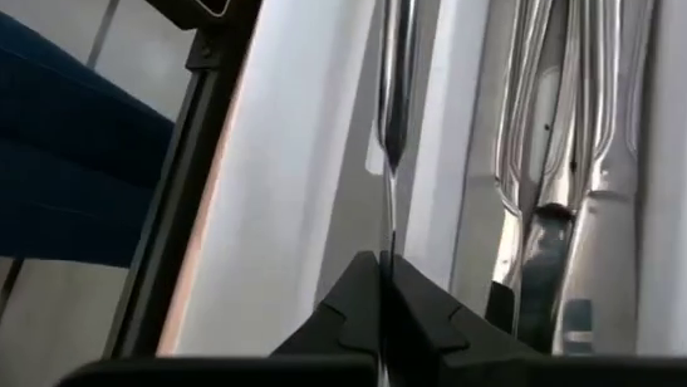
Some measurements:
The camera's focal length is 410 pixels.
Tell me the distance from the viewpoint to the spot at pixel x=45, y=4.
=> I'd estimate 189.0cm.
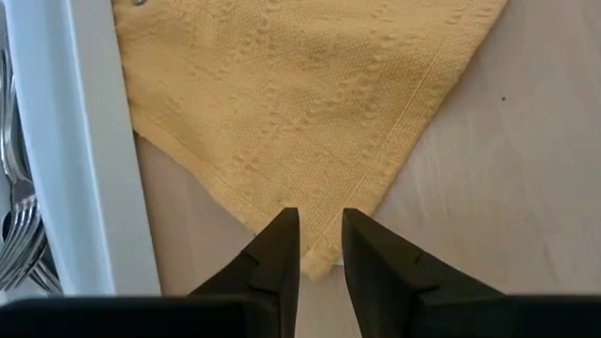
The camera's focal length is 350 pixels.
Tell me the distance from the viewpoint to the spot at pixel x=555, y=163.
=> I'd estimate 16.6cm.
